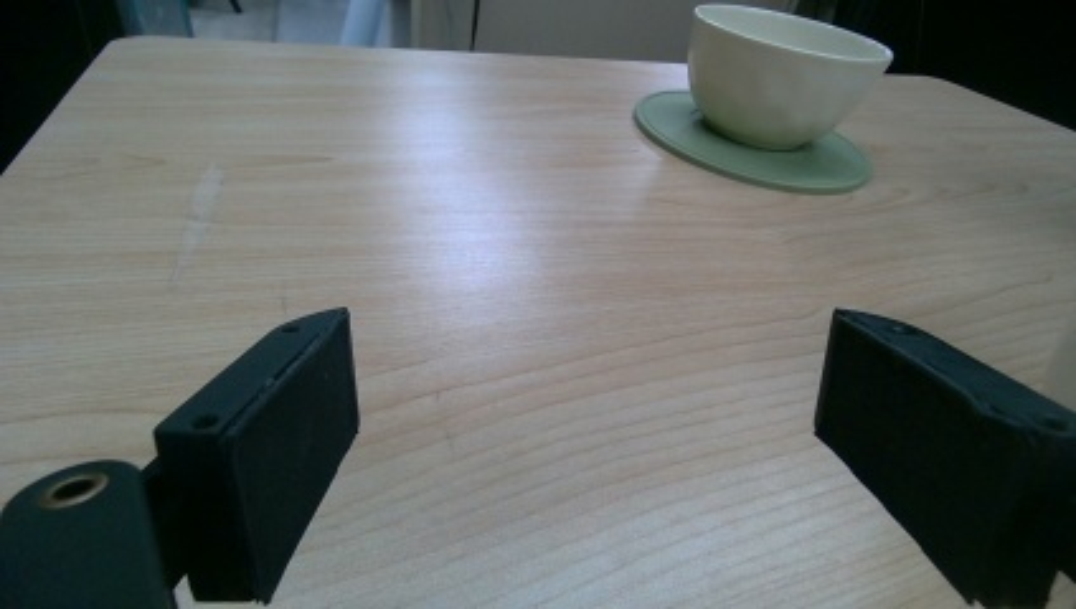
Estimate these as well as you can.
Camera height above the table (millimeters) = 132
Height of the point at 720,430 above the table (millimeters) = 0
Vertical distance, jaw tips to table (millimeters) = 56
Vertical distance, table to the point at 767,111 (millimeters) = 34
